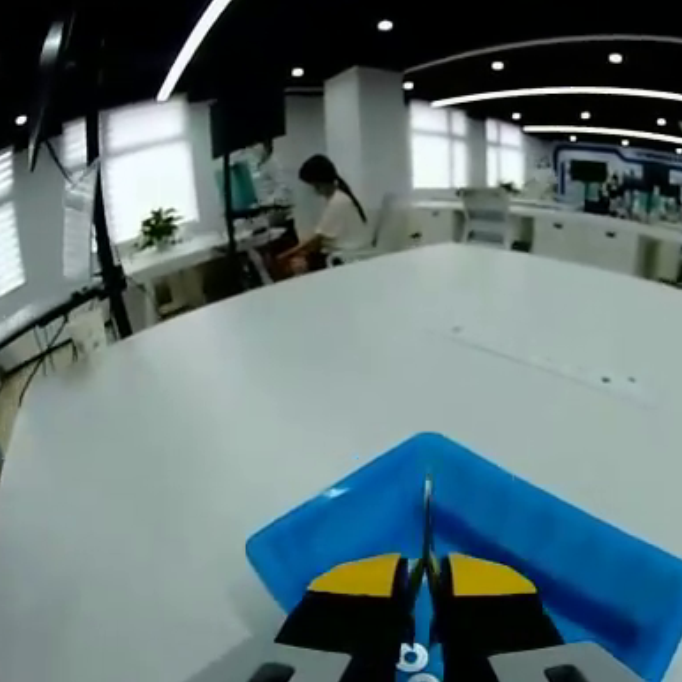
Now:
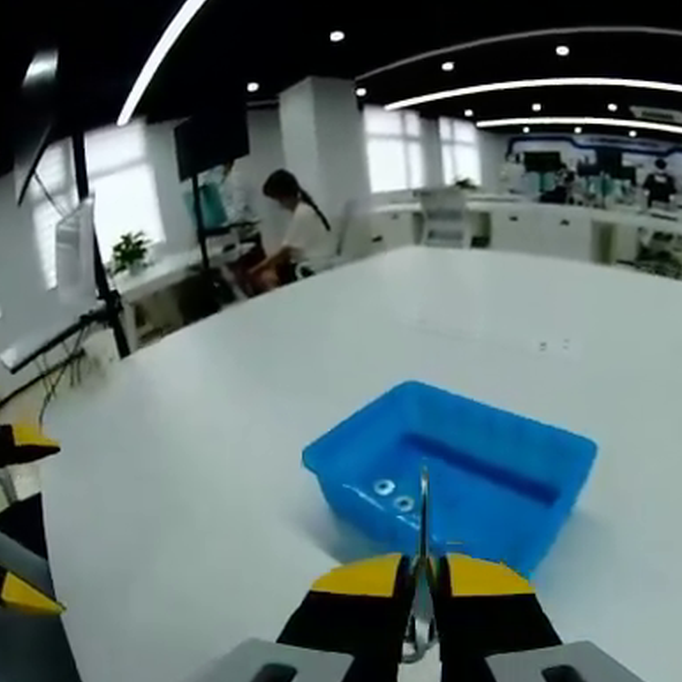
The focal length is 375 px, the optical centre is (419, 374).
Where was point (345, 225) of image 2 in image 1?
[382, 217]
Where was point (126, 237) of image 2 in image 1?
[156, 213]
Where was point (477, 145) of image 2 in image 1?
[523, 150]
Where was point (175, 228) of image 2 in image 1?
[207, 208]
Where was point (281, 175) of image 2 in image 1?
[318, 161]
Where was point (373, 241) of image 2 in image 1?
[411, 236]
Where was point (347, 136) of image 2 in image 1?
[391, 130]
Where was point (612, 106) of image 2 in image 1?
[661, 121]
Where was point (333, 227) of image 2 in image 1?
[369, 218]
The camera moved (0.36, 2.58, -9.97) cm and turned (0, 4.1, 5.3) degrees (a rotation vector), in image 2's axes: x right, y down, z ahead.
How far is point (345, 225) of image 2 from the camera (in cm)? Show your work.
Same point in image 1: (382, 217)
Lens distortion: too large to triangulate
Depth ≈ 224.6 cm
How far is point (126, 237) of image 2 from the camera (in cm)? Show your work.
Same point in image 1: (156, 213)
Lens distortion: too large to triangulate
Depth ≈ 222.0 cm
